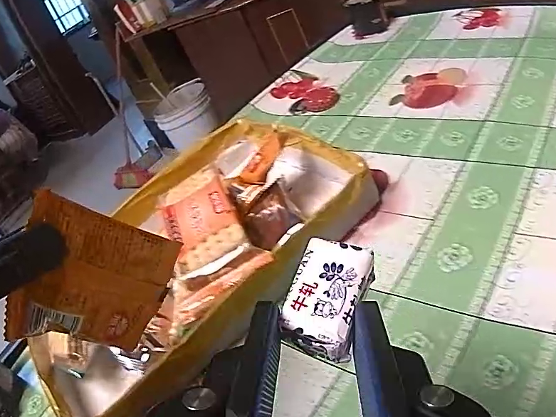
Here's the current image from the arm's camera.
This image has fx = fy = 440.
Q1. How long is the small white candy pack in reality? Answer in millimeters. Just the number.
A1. 32

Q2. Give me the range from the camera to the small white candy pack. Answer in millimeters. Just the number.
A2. 120

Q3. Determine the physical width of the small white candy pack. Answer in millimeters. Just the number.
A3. 19

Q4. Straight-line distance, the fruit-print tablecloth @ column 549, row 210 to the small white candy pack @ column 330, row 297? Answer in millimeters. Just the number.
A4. 217

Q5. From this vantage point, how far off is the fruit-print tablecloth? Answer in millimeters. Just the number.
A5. 269

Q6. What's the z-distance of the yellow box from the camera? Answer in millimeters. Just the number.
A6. 268

